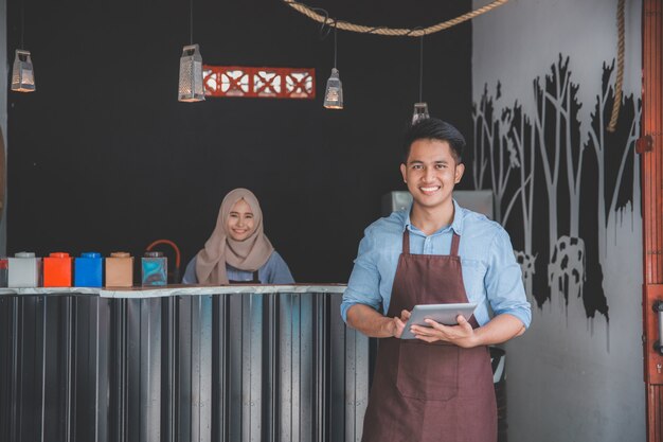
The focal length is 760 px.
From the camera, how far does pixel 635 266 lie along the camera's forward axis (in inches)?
127

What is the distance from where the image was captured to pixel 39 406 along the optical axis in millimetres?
3156

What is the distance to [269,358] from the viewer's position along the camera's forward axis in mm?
3234

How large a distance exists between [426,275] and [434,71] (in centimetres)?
413

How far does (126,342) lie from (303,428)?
0.84 m

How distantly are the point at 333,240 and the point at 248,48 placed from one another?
5.42ft

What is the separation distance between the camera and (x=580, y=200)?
3824 millimetres

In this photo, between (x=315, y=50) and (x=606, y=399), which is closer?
(x=606, y=399)

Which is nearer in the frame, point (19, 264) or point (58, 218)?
point (19, 264)

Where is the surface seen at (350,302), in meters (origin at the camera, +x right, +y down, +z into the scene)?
(0.06, 0.25, 2.32)

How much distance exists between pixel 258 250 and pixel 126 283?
5.06 ft

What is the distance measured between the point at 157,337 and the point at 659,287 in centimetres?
196

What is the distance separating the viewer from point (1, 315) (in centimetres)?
316

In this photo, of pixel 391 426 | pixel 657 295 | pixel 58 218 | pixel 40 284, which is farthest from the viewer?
pixel 58 218

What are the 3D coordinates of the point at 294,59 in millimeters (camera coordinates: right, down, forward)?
(-289, -1272, 5973)

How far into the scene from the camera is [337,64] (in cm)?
600

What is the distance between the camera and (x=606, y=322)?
3.53m

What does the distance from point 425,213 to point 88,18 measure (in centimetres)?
437

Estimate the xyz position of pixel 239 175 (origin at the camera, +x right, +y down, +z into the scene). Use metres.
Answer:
(-0.72, -0.36, 5.96)

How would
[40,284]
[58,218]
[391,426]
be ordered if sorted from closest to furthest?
[391,426], [40,284], [58,218]

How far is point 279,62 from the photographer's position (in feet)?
19.6

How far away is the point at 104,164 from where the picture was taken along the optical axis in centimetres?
582

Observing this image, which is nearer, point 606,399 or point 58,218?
point 606,399
